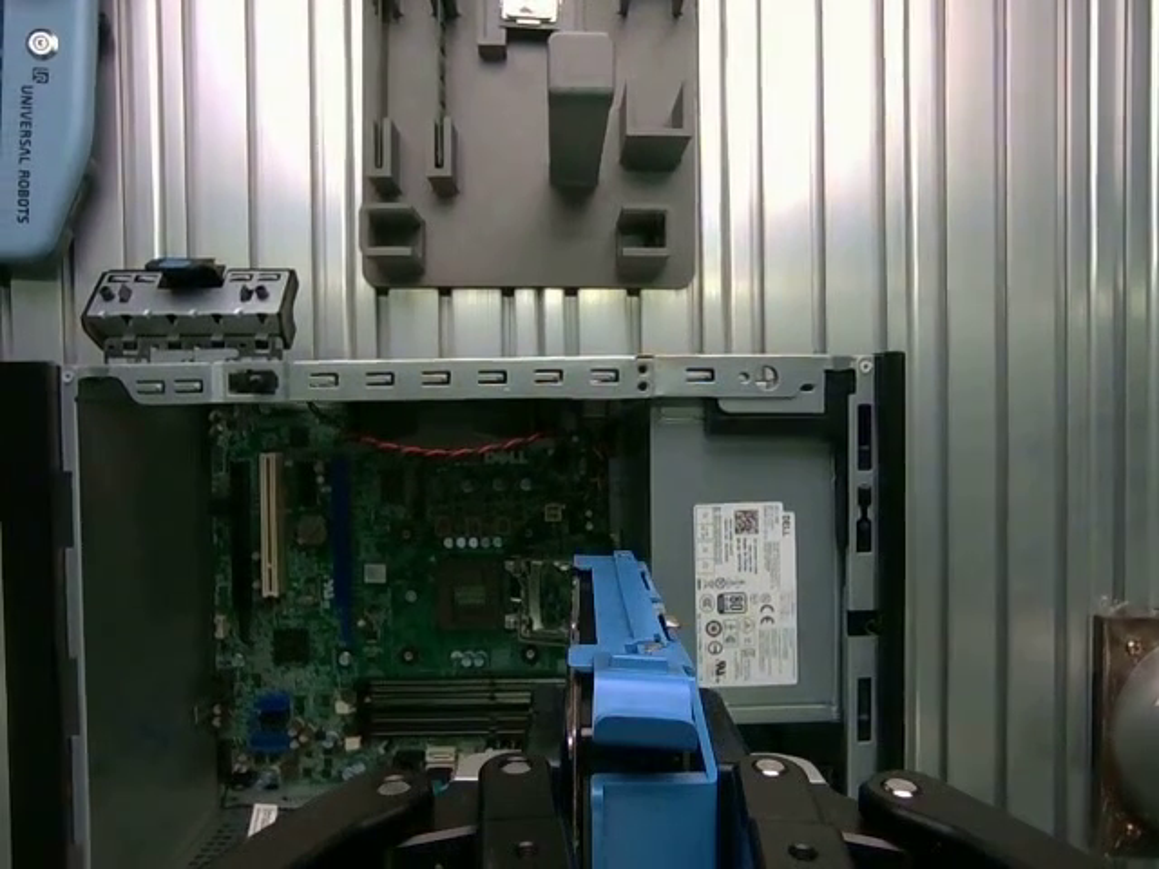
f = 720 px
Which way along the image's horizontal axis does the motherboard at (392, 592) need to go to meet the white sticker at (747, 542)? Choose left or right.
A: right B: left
A: right
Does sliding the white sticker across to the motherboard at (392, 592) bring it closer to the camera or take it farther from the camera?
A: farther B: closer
A: farther
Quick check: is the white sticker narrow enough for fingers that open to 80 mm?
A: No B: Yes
B: Yes
